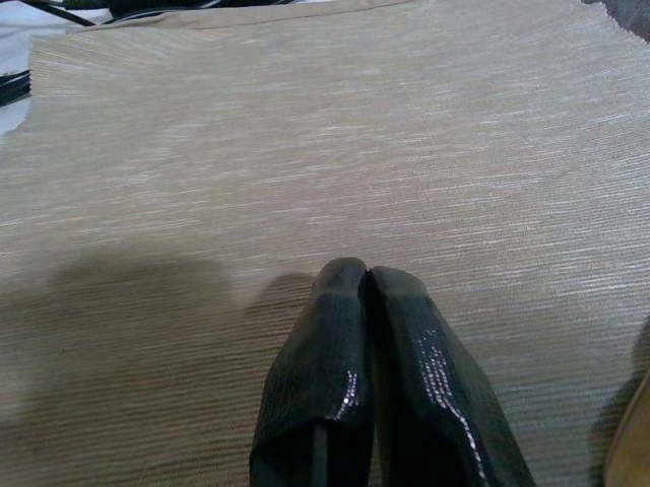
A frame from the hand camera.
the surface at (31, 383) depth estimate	111 mm
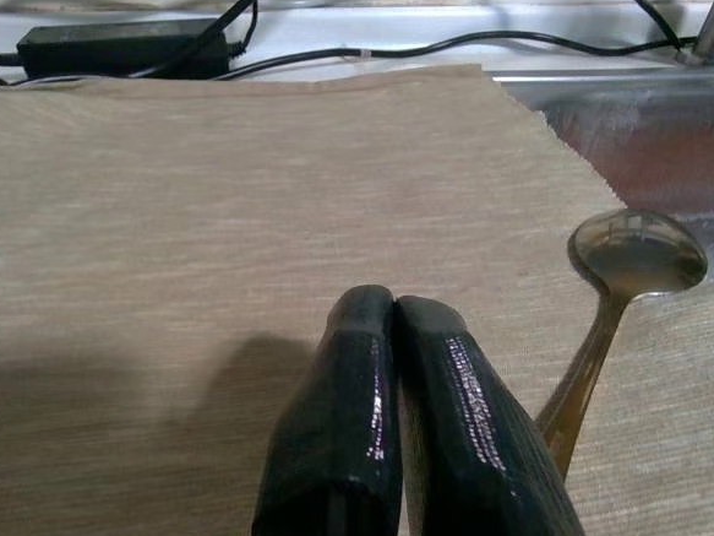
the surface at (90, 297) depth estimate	165 mm
